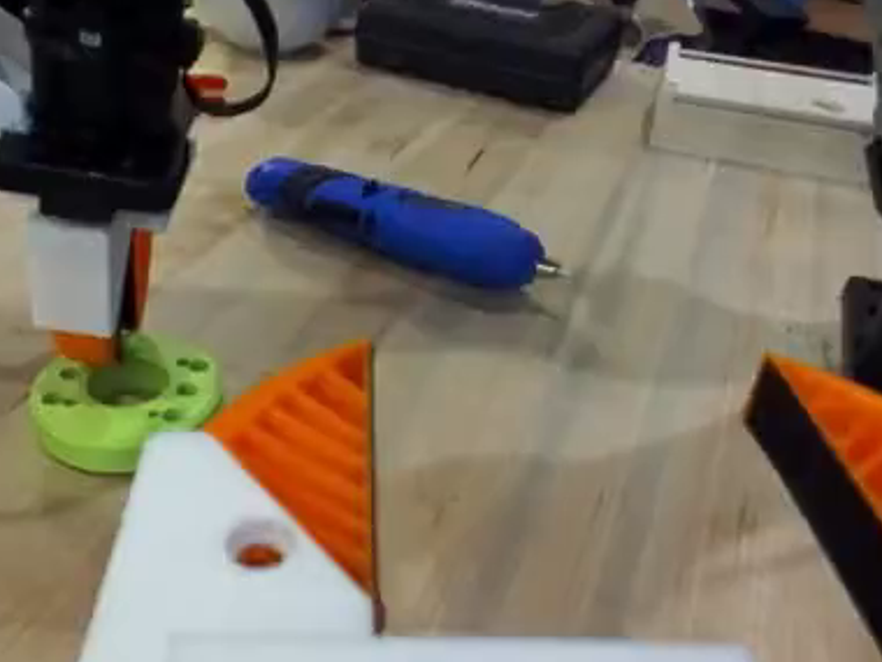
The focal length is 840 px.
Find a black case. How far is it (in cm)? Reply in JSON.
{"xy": [535, 54], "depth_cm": 75.7}
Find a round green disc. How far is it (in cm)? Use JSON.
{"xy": [100, 407], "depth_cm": 38.7}
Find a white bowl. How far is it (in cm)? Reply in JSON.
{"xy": [316, 8], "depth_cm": 82.3}
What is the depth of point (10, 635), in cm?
31.4
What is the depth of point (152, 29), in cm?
29.9
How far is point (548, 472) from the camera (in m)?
0.402
